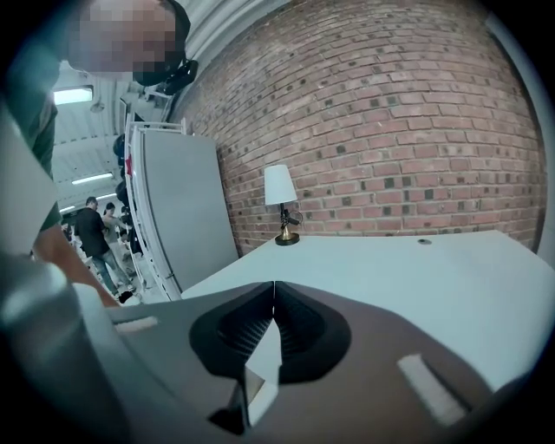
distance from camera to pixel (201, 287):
39.2 cm
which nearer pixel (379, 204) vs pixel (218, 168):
pixel (379, 204)
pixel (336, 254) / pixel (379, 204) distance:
29.5 cm
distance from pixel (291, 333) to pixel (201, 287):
44.2 cm
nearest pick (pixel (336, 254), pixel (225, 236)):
pixel (336, 254)
